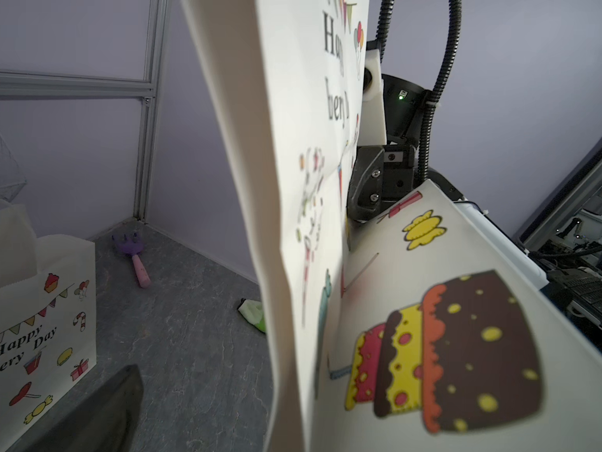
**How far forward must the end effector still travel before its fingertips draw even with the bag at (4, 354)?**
about 152 mm

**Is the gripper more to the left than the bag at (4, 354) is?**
no

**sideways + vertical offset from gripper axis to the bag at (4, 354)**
left 310 mm; down 175 mm

